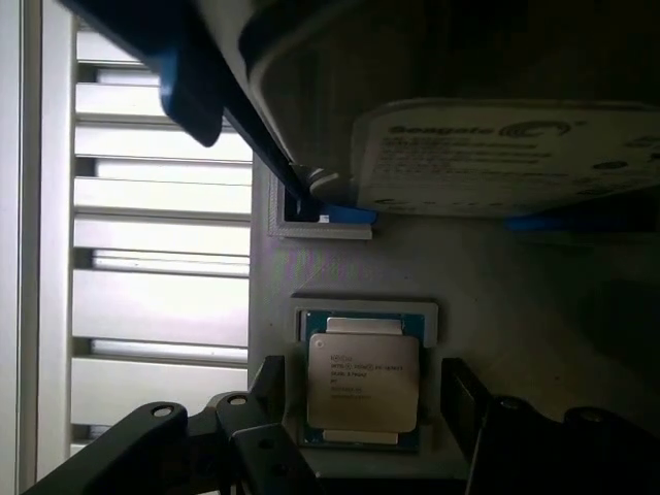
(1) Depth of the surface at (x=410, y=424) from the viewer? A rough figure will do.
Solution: 15 cm from the camera.
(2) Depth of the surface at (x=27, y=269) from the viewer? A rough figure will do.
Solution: 18 cm from the camera.
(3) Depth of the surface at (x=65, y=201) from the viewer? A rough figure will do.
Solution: 18 cm from the camera.
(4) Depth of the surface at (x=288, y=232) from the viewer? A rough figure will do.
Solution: 13 cm from the camera.
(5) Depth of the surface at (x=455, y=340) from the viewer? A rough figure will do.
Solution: 16 cm from the camera.
